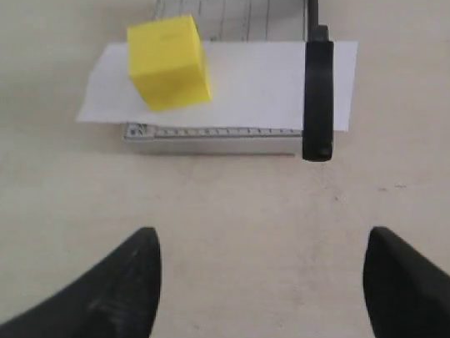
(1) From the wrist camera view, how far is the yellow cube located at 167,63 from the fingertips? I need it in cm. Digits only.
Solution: 26.6
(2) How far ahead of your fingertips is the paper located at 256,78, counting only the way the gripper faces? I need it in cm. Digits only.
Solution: 30.2
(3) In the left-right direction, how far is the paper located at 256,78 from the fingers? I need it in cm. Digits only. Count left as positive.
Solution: 0.5
